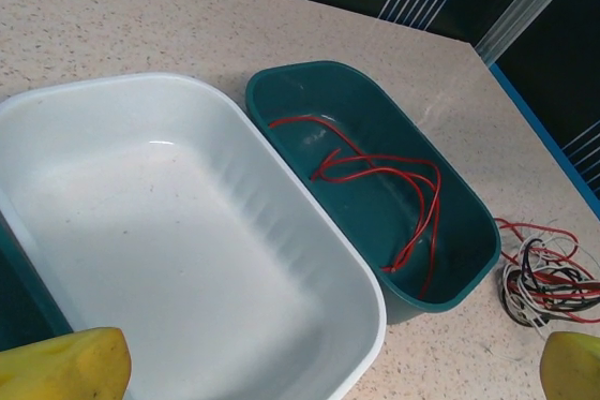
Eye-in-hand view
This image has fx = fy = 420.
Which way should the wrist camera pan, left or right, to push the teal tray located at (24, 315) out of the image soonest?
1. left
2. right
2
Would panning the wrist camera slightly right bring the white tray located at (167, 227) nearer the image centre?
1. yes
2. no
2
